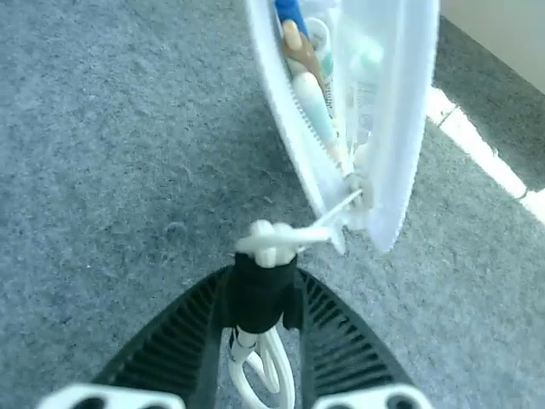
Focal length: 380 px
Looking at this photo, is the spot at pixel column 49, row 159 farther from the camera than the spot at pixel column 119, row 394?
yes
Looking at this photo, is the spot at pixel column 22, row 310 farther from the camera than the spot at pixel column 359, row 313?
no
Looking at this photo, is the spot at pixel column 410, row 351 farther from the camera than the spot at pixel column 123, row 100?
no
how about the spot at pixel column 158, row 115, is it farther than 0.1 metres from the camera
yes
How far is the spot at pixel column 410, row 351 to the spot at pixel column 123, row 100?
0.274 metres
